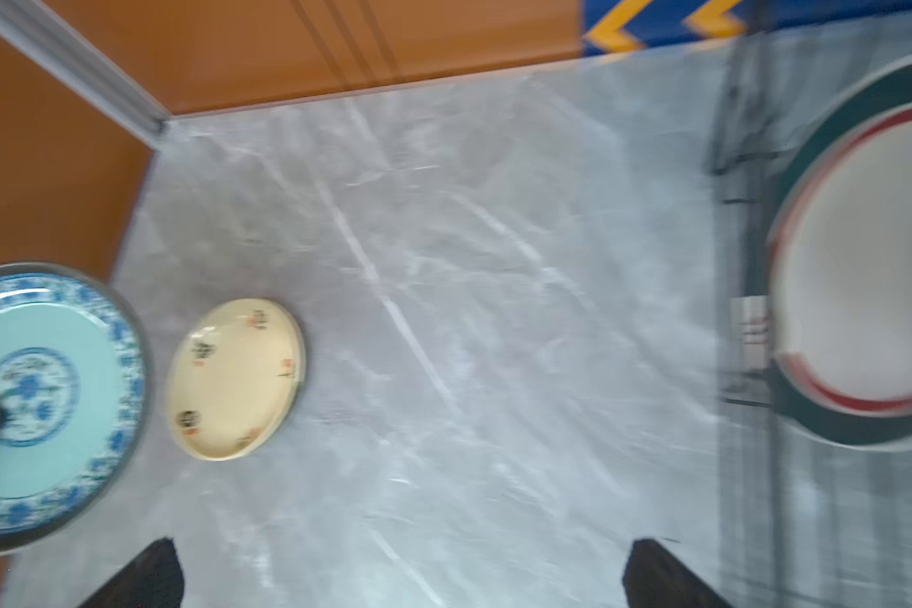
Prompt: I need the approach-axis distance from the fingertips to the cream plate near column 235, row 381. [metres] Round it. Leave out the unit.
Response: 0.32

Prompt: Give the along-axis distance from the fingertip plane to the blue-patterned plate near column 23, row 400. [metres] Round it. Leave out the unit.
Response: 0.16

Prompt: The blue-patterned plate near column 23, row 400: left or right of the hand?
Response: left

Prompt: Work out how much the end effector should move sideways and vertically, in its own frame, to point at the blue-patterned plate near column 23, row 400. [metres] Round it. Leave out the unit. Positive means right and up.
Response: -0.23, -0.08

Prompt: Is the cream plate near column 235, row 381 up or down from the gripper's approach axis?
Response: down

